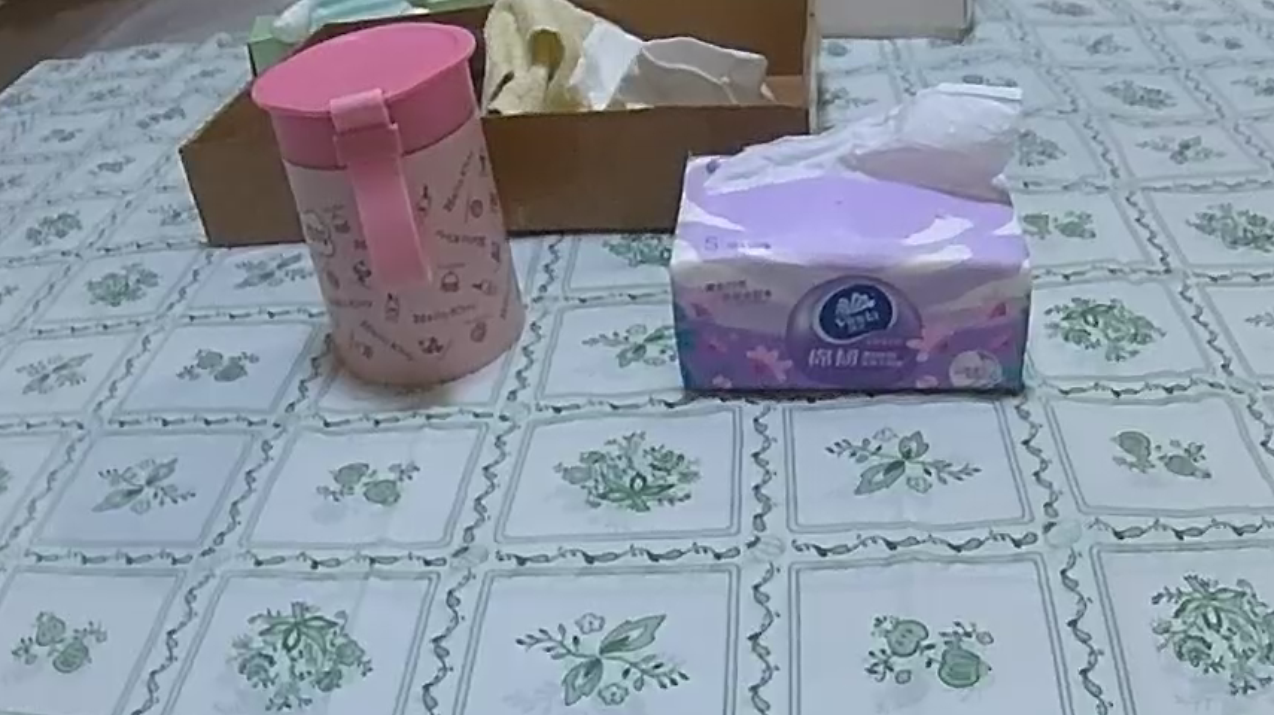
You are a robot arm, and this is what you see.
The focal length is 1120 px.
Q1. Moving the center of a region of interest from the pink cup over to the purple tissue pack, is the horizontal move to the left or right?
A1. right

Q2. If a loop walks image rows from top to bottom, which of the pink cup or the purple tissue pack does it hit first?
A2. the pink cup

Q3. Pulling the purple tissue pack toward the side edge of the photo it's closest to: left or right?
A3. right

Q4. After spinning the image a full circle, would the pink cup lie left or right of centre?
A4. left

